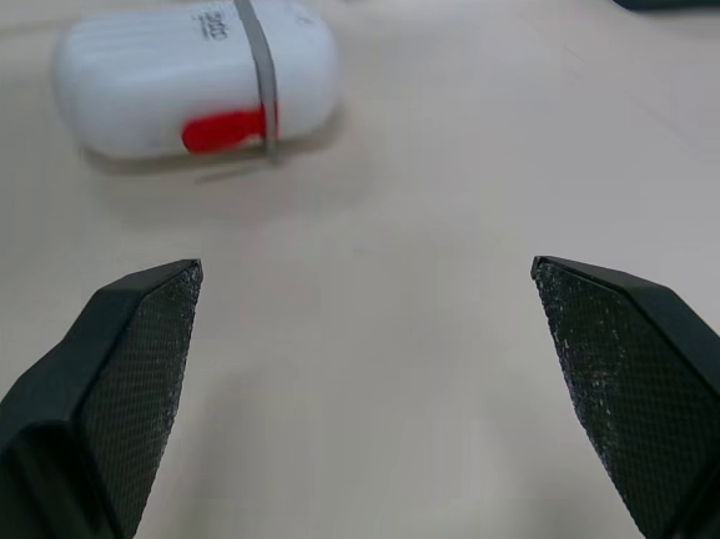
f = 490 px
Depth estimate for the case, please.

It's about 17.0 centimeters away.

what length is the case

Estimated 10.5 centimeters.

